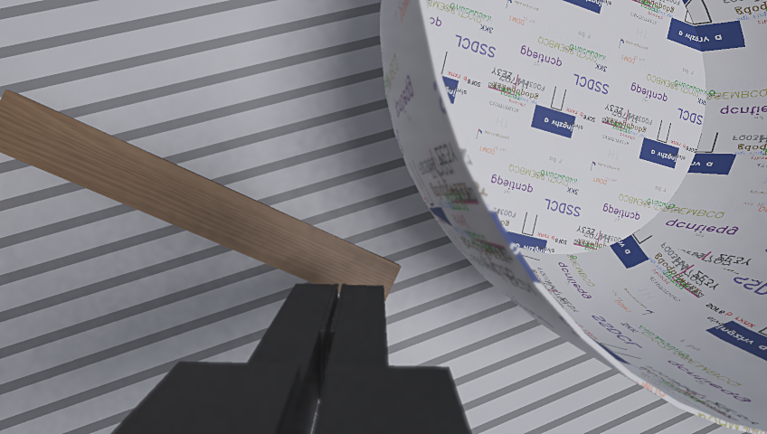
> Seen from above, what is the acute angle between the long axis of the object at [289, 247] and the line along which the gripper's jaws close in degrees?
approx. 24°
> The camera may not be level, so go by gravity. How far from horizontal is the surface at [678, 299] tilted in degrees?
approx. 73°
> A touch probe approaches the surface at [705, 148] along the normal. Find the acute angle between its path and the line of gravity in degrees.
approx. 58°
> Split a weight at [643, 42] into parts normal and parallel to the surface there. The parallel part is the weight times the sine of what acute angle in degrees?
approx. 0°
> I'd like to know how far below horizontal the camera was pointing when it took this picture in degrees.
approx. 79°
